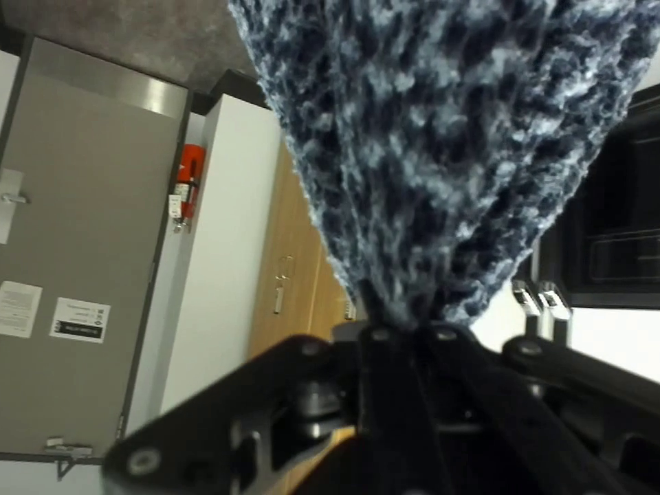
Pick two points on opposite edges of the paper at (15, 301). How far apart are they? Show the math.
Physical size ≈ 28.8 cm
Opposite edges: (7, 335), (20, 283)
Apparent size = √((20 - 7)² + (335 - 283)²) = 54 px
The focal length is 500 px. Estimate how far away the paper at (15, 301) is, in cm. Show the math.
Depth = focal length × physical size / apparent size = 500 × 28.8 / 54 = 266.7 cm
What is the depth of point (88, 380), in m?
2.864
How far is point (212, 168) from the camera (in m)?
2.871
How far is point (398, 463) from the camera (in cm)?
7.7
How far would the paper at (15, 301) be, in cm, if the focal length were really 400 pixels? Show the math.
Depth = focal length × physical size / apparent size = 400 × 28.8 / 54 = 213.3 cm
